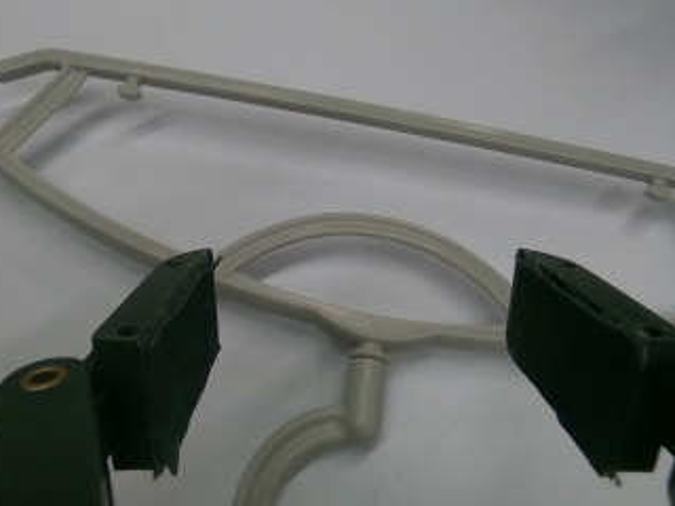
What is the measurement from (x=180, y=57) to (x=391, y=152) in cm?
12.1

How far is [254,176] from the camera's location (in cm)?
19.6

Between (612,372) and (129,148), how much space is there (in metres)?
0.192

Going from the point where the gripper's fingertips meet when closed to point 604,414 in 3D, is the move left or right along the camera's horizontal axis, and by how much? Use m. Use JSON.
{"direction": "right", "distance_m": 0.040}

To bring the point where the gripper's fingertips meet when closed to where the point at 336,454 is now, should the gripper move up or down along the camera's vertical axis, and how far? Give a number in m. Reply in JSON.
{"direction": "down", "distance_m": 0.054}

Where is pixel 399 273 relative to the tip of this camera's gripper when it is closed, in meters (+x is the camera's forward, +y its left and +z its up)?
(0.064, -0.020, 0.000)

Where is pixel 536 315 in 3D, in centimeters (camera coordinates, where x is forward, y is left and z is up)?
(9.5, -4.0, -1.3)

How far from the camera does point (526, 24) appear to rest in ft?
0.955

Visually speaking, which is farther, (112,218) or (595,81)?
(595,81)

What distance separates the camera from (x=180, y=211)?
0.181m

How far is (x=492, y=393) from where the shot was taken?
0.157 meters

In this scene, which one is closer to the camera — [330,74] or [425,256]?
[425,256]

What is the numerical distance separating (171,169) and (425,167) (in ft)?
0.368

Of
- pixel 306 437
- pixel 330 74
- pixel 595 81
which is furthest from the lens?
pixel 595 81

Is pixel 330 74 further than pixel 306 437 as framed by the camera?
Yes

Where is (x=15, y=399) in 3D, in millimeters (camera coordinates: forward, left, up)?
(59, 43, -20)

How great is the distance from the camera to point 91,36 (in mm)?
233

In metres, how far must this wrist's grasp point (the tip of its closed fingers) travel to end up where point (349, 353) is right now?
0.047

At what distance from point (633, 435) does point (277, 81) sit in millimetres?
212

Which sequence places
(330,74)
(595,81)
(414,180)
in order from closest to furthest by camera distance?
(414,180) → (330,74) → (595,81)

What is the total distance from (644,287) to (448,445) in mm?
110

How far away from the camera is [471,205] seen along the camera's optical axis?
0.202 m

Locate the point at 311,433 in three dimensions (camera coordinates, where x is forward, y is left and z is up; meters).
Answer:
(0.137, 0.008, -0.054)

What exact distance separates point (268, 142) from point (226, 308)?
86mm

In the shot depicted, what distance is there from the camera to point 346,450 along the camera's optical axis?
0.460 ft

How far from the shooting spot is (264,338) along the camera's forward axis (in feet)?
0.510

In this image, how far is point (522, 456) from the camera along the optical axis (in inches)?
5.77
